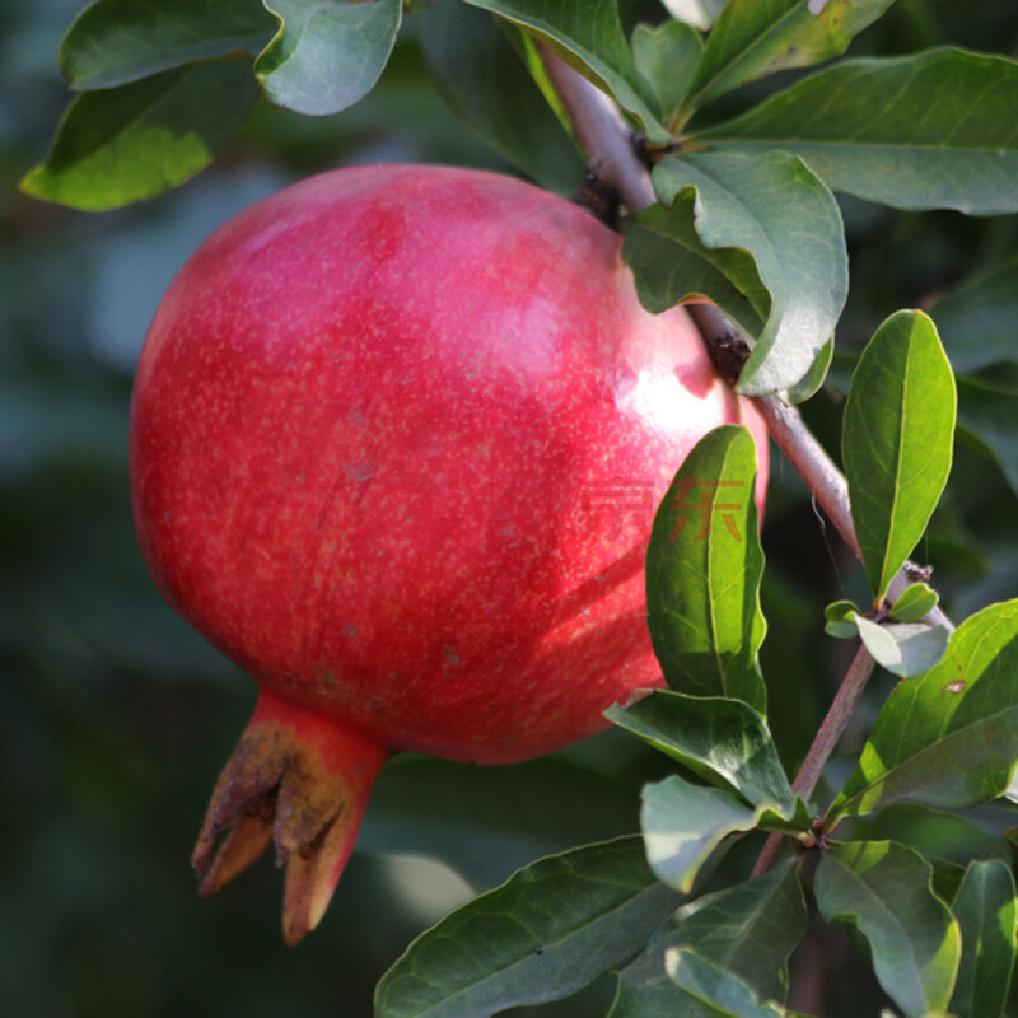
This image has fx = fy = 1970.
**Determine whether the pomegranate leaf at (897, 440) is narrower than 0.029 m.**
yep

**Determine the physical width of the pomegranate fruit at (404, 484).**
About 0.088 m, judging by the image.

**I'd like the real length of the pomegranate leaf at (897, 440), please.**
My estimate is 0.040 m.

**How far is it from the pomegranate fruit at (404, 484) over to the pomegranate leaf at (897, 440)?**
They're about 0.067 m apart.

